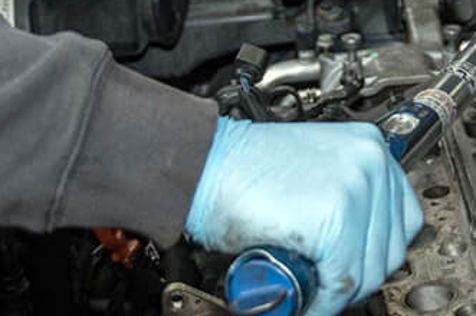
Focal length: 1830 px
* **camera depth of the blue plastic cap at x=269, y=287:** 35.7 inches
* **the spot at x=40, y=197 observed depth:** 36.0 inches
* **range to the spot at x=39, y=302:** 50.3 inches
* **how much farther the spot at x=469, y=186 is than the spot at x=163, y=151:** 10.1 inches
